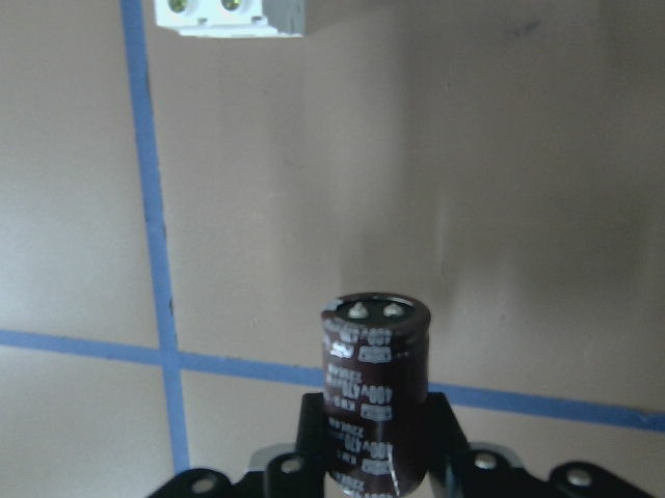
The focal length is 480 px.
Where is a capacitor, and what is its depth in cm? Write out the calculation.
Pixel: (375, 331)
Edge pixels: (323, 395), (426, 395)
Span in the image = 426 − 323 = 103 px
Physical span ≈ 2.8 cm
Distance = focal length × physical span ÷ span in the image = 480 × 2.8 ÷ 103 = 13.0 cm
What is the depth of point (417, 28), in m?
0.162
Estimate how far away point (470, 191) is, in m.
0.173
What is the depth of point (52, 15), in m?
0.187
